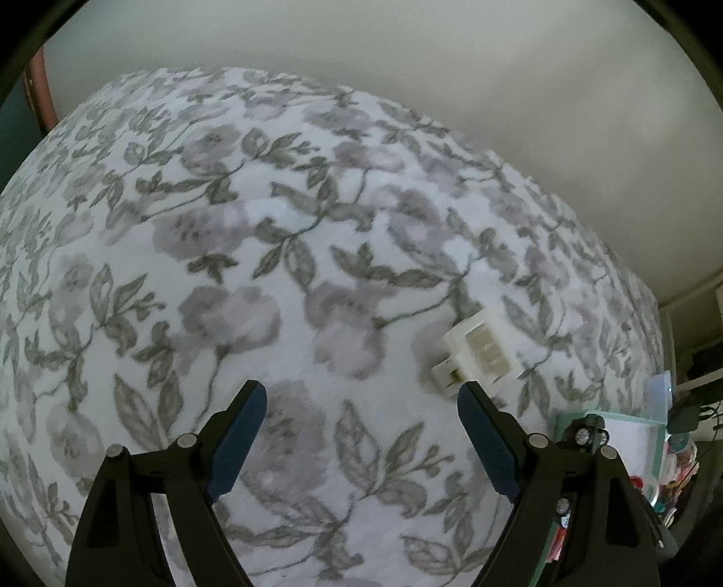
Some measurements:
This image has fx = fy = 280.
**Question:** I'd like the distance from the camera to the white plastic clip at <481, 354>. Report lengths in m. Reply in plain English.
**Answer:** Measured from the camera, the white plastic clip at <481, 354> is 0.160m away.

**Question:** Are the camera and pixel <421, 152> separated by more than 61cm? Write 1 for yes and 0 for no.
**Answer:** 0

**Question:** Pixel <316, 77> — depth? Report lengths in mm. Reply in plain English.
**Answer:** Relative to the camera, pixel <316, 77> sits at a depth of 284mm.

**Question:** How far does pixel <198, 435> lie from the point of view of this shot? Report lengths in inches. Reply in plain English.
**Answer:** From the lens, pixel <198, 435> is about 2.7in away.

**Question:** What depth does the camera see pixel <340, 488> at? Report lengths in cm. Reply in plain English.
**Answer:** Pixel <340, 488> appears at a camera distance of 13.6cm.

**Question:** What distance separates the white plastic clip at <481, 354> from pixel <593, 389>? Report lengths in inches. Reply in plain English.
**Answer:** distance from the white plastic clip at <481, 354> to pixel <593, 389> is roughly 6.9in

